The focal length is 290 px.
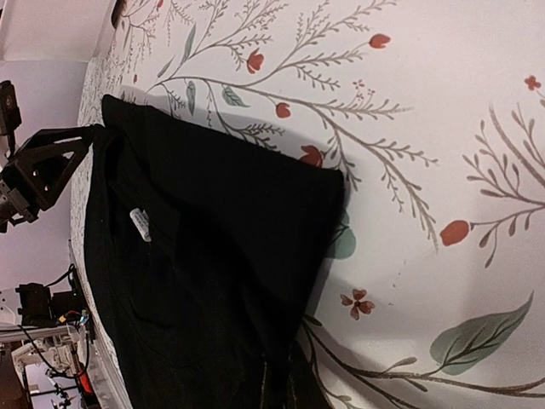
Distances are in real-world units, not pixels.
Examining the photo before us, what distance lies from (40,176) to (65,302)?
1.260ft

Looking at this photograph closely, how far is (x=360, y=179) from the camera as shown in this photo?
0.085 meters

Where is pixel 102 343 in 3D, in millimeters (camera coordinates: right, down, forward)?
(-297, 244, 404)

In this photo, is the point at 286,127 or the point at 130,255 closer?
the point at 286,127

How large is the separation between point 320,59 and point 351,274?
74 mm

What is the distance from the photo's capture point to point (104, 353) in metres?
0.403

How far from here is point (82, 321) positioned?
45.2 cm

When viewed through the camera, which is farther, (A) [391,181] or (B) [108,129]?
(B) [108,129]

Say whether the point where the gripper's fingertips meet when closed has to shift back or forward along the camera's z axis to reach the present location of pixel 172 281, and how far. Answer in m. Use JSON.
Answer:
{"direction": "forward", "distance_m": 0.059}

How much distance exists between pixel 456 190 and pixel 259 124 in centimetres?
7.9

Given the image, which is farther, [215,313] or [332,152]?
[215,313]

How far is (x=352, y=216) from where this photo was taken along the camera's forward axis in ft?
0.287

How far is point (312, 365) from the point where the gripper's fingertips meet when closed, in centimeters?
1.7

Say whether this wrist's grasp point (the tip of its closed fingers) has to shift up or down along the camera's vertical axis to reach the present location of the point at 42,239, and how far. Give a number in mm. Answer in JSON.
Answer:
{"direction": "down", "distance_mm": 46}

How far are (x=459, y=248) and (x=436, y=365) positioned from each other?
3.5 centimetres

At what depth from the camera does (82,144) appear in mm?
246

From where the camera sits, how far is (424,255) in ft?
0.234

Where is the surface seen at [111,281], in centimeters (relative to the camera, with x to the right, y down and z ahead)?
(-14.0, 6.8, 21.8)

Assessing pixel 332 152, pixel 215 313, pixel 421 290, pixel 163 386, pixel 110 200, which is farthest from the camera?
pixel 110 200

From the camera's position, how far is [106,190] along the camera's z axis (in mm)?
214

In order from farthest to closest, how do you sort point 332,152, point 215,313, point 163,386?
point 163,386
point 215,313
point 332,152

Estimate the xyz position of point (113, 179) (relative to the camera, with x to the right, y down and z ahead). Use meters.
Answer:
(-0.126, -0.019, 0.205)

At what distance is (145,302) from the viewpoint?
0.175 metres

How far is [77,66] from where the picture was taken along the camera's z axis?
1.687ft

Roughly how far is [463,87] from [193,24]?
163 mm

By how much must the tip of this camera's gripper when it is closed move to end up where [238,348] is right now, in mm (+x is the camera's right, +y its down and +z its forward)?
(-16, 8, 16)

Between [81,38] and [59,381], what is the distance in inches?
163.40
